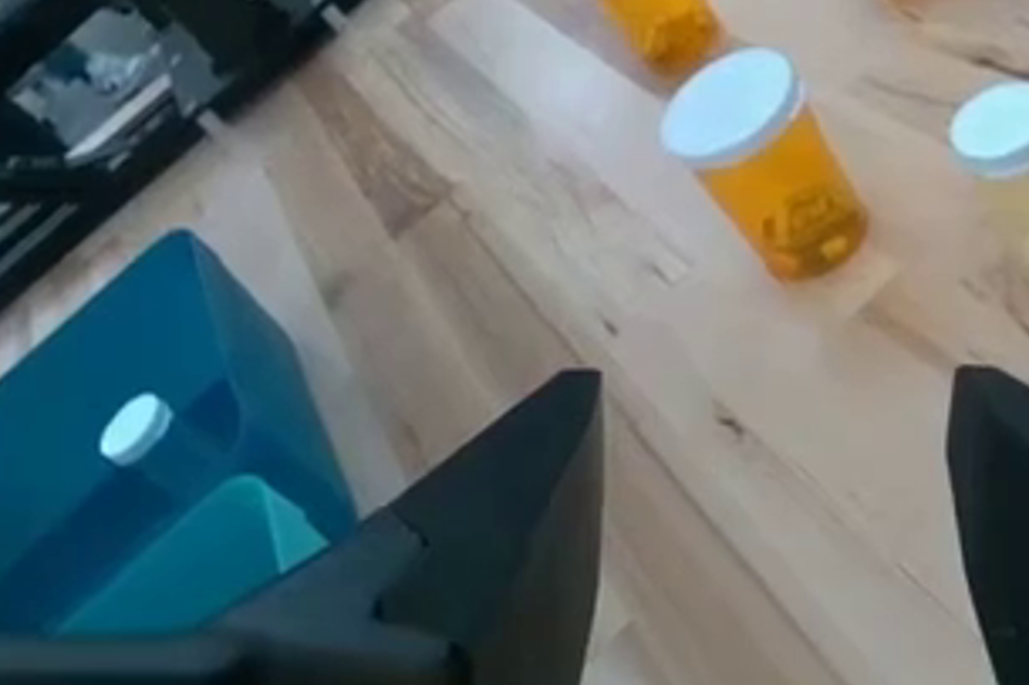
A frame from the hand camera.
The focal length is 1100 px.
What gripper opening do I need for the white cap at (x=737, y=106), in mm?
45 millimetres
